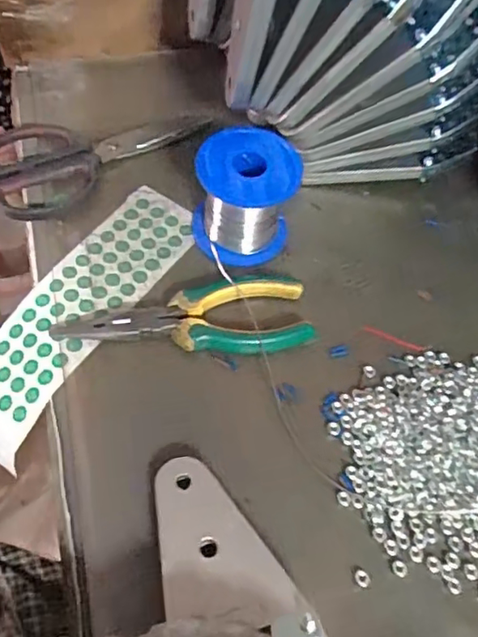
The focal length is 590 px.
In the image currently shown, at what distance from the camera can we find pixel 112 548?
0.298 meters

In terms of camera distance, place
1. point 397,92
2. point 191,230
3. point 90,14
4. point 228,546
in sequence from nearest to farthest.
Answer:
1. point 228,546
2. point 397,92
3. point 191,230
4. point 90,14

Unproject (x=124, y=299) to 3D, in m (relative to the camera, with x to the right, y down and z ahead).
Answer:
(-0.074, -0.012, 0.376)

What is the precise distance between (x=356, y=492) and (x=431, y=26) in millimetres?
264

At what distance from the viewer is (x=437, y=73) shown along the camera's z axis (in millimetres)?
368

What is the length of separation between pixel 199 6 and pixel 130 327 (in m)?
0.216

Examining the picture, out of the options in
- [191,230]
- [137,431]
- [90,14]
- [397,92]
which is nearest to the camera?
[137,431]

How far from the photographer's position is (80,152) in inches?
16.69

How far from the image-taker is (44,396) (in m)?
0.343

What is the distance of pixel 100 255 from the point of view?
392 millimetres

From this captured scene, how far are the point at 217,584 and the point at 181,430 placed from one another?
3.45 inches

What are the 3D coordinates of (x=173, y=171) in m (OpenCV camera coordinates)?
(-0.050, -0.112, 0.450)

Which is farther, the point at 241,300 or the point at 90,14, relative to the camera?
the point at 90,14

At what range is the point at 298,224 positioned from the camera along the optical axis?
16.53 inches

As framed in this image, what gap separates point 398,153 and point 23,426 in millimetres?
310

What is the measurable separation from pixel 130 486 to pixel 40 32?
0.389 metres

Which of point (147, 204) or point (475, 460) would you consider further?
point (147, 204)

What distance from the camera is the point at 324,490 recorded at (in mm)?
325

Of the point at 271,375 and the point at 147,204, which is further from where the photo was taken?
the point at 147,204

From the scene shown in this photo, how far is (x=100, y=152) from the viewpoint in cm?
43.4

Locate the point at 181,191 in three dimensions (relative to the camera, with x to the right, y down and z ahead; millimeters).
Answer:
(-44, -98, 452)

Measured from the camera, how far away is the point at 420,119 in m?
0.398

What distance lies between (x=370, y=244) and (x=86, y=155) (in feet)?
0.705
